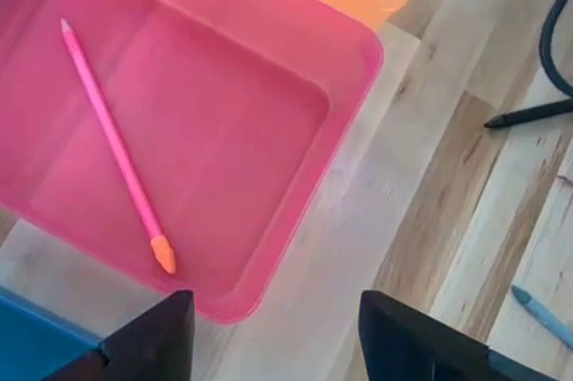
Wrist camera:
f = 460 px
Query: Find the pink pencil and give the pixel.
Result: column 117, row 151
